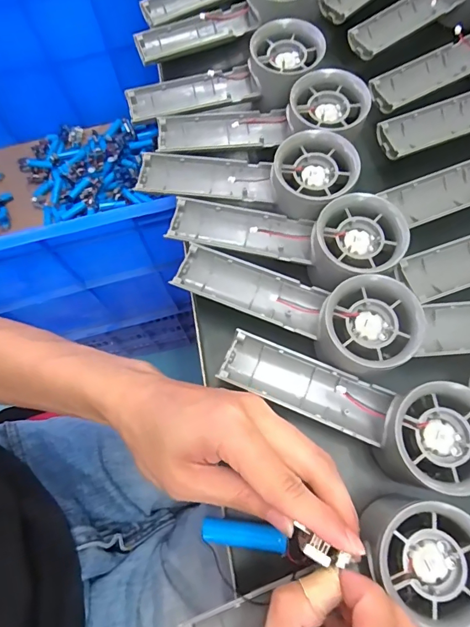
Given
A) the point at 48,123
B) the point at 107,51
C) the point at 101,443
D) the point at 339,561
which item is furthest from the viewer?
the point at 48,123

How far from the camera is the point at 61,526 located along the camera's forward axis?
1.183 feet

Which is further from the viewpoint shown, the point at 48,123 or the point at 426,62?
the point at 48,123

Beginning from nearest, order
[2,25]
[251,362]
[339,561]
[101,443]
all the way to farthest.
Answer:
1. [339,561]
2. [251,362]
3. [101,443]
4. [2,25]

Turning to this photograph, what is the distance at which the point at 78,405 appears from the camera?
272mm

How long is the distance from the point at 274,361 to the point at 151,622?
26.1 centimetres

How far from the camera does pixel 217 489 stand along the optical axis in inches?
8.36

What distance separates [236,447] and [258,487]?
0.84 inches

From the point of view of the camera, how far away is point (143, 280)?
61.7 cm

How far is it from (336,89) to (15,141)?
2.565 feet

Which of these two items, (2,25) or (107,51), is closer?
(2,25)

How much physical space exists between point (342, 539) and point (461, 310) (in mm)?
166

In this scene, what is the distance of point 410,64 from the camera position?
0.338m

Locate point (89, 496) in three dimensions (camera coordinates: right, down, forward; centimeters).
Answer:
(-14.2, 17.9, 40.3)

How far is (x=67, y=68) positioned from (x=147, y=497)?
28.84 inches

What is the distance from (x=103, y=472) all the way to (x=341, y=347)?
0.922ft

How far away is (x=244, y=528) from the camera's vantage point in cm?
24.5

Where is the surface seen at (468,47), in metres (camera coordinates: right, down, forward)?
(0.197, -0.224, 0.342)

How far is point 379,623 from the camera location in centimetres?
16.5

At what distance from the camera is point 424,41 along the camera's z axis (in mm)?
372

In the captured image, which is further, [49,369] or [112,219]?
[112,219]

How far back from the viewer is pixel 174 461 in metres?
0.216

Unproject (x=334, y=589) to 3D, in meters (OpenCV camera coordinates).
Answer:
(0.045, 0.126, 0.186)
